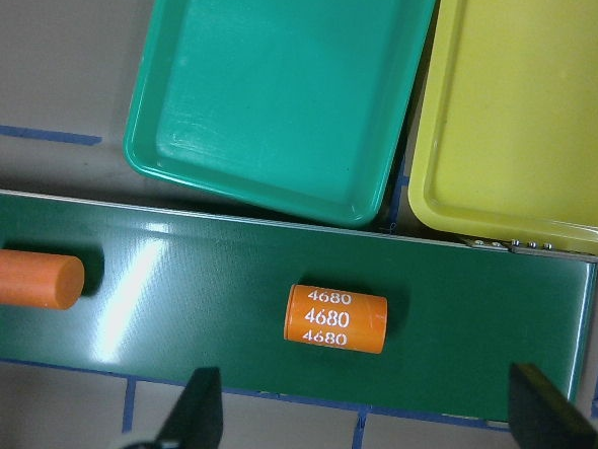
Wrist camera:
the yellow tray near (532, 139) from gripper fingertips: 38 centimetres
Up or down in image to aim the jaws at the teal tray near (278, 68): up
the teal tray near (278, 68) distance to camera: 46 centimetres
the teal tray near (278, 68) offset from gripper (L/R): left 6 centimetres
